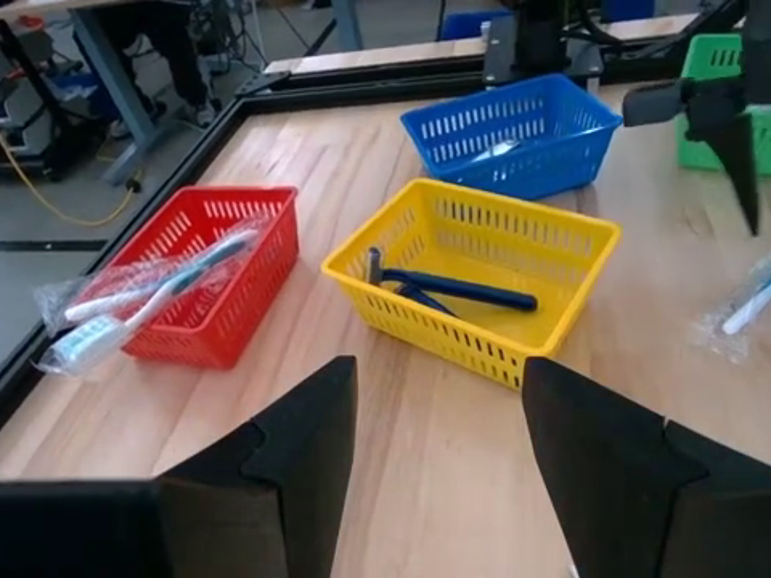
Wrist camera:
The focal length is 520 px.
Need depth of the handle @ x=505, y=297 from the camera. 33.8 cm
Which way is the yellow tray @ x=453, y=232 from the fingertips, left or right, and how far? right 3.1 cm
What direction, left or right, puts the gripper in line with the handle @ x=505, y=297? right
Is the yellow tray still farther away than 10 cm along the line the tool tip is pointing? Reply YES or NO. YES
